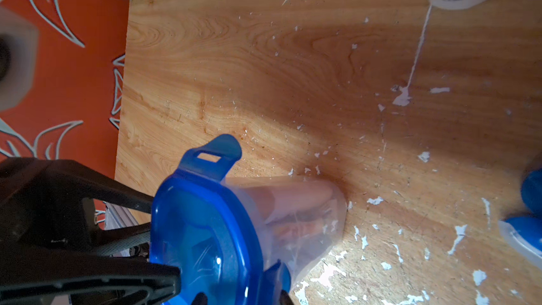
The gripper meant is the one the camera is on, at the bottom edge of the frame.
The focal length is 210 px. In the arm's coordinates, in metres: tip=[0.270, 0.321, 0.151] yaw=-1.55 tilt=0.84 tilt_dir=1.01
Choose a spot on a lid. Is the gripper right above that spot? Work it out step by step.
Lid: at (230, 267)
Where the gripper would land: (243, 302)
Offset right in the picture ≈ -0.002 m
Offset up in the picture ≈ 0.017 m
Picture right, in the arm's axes = (cos(yaw), sin(yaw)) = (cos(-1.55), sin(-1.55)) = (0.021, -1.000)
Picture up, in the arm's axes = (-sin(yaw), cos(yaw)) = (1.000, 0.021)
Move = offset right · picture right + offset up · picture up = -0.002 · (0.021, -1.000) + 0.017 · (1.000, 0.021) = (0.017, 0.002) m
Target = tip + move = (0.270, 0.321) + (0.017, 0.002) = (0.287, 0.323) m
Distance to move = √(0.017² + 0.002²) = 0.017 m
Lined up (within 0.02 m)? 0.017 < 0.02, so yes
